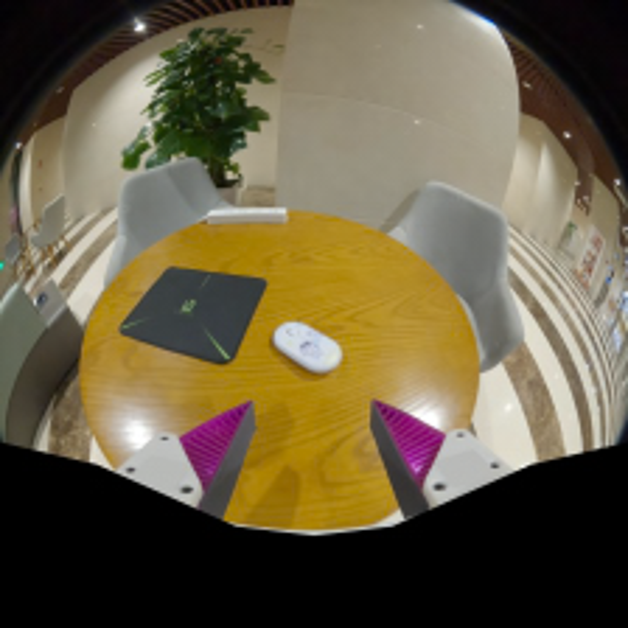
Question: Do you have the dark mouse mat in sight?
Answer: yes

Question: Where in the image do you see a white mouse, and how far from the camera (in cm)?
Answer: (309, 346), 34cm

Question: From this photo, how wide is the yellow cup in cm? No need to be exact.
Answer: There isn't a yellow cup in this view.

